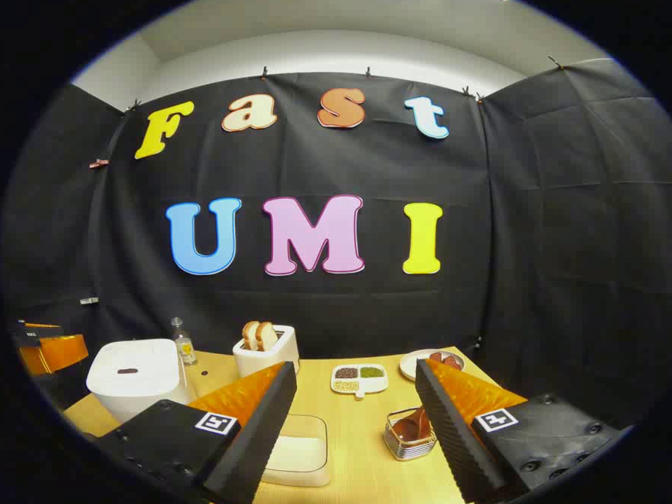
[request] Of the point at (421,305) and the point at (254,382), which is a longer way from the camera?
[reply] the point at (421,305)
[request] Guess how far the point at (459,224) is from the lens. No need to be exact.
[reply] 955 millimetres
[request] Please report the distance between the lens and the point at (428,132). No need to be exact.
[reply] 940 millimetres
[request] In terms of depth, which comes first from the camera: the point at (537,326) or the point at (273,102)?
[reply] the point at (537,326)
